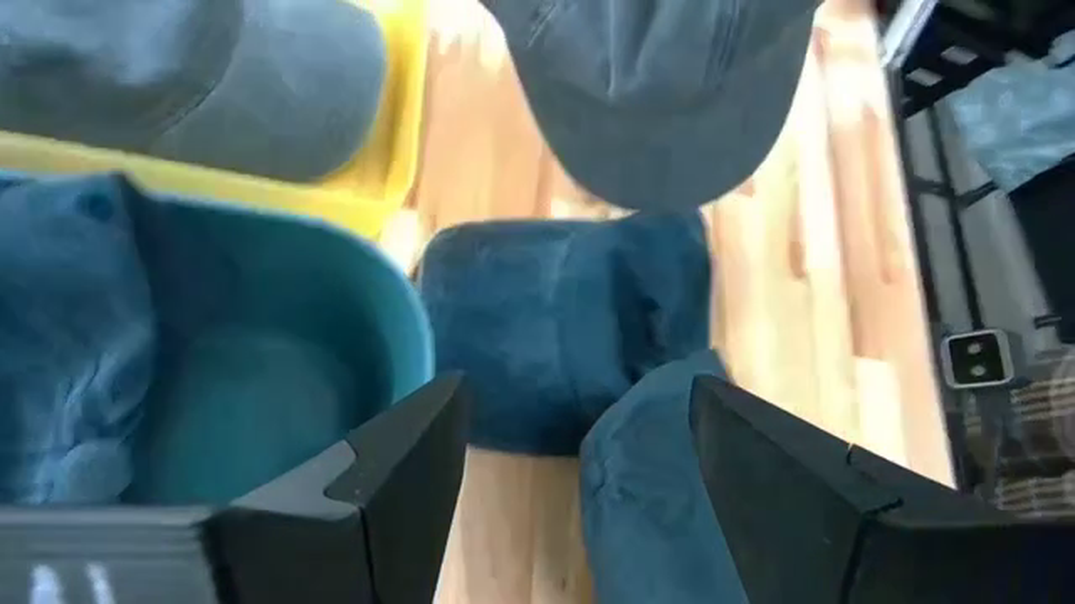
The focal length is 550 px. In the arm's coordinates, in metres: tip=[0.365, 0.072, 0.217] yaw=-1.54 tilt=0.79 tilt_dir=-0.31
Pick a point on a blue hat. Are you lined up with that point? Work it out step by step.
Blue hat: at (68, 338)
Going straight down, the gripper lands at: (439, 481)
Error right in the picture: about -0.124 m
Error up in the picture: about 0.026 m
Picture right, in the arm's axes = (cos(yaw), sin(yaw)) = (cos(-1.54), sin(-1.54)) = (0.031, -1.000)
Picture up, in the arm's axes = (-sin(yaw), cos(yaw)) = (1.000, 0.031)
Move = error right * picture right + error up * picture up = -0.124 * (0.031, -1.000) + 0.026 * (1.000, 0.031) = (0.022, 0.125) m
Goal = tip + move = (0.365, 0.072) + (0.022, 0.125) = (0.387, 0.197) m
Length of the move = sqrt(0.022^2 + 0.125^2) = 0.127 m
Lined up (within 0.02 m)? 0.127 >= 0.02, so no
